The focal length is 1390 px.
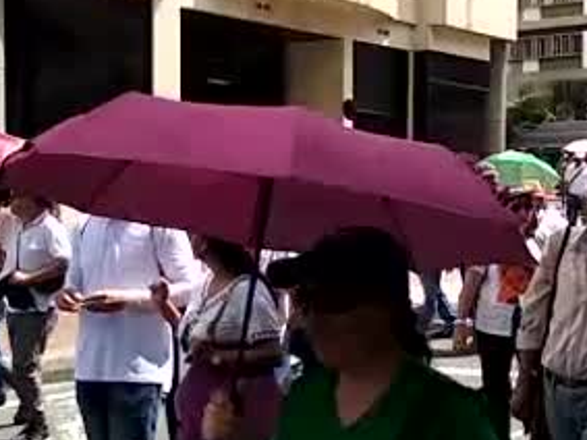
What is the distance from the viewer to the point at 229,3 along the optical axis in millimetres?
22450

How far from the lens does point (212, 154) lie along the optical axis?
10.0 ft

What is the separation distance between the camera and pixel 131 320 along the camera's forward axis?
17.7ft

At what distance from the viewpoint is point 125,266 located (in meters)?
5.60

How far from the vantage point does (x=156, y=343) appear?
17.9 ft

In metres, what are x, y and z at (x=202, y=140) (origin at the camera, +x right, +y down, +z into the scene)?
(-0.20, -0.18, 3.12)

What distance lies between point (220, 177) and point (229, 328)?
1090 millimetres

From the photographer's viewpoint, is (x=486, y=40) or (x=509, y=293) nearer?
(x=509, y=293)

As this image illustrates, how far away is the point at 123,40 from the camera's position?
65.1 ft

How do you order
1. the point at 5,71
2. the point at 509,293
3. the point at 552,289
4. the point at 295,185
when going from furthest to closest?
1. the point at 5,71
2. the point at 509,293
3. the point at 552,289
4. the point at 295,185

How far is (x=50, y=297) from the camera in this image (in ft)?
27.0

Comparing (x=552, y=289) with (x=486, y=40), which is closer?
(x=552, y=289)

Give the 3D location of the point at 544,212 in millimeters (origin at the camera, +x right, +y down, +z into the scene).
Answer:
(1808, -52, 9979)

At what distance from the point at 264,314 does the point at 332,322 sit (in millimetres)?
2428

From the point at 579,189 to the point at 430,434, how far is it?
48.0 feet

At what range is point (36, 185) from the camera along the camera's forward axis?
3888mm

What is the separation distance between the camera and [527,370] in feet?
17.5

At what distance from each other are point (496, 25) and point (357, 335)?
91.5ft

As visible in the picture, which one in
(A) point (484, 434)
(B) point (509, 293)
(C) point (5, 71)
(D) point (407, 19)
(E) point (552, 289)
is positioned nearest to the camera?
(A) point (484, 434)

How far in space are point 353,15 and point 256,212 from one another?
73.3 feet

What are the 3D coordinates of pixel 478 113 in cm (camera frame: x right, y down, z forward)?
(404, -234, 3034)

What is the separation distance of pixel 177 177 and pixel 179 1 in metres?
17.3

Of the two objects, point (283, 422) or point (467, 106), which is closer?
point (283, 422)
